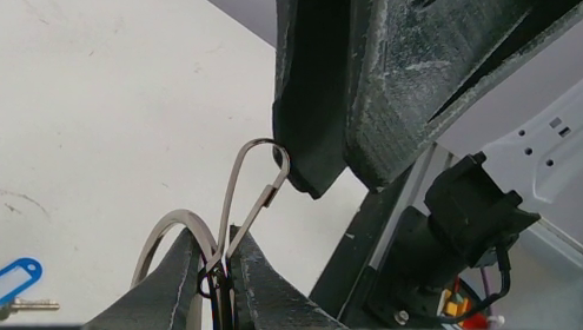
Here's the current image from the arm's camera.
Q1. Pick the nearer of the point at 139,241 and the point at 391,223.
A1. point at 139,241

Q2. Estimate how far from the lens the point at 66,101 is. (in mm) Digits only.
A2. 484

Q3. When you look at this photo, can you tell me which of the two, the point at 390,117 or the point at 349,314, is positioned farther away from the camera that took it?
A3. point at 349,314

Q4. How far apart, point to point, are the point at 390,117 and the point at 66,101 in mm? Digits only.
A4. 453

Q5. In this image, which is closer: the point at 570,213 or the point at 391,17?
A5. point at 391,17

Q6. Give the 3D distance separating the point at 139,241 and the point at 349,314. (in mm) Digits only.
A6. 205

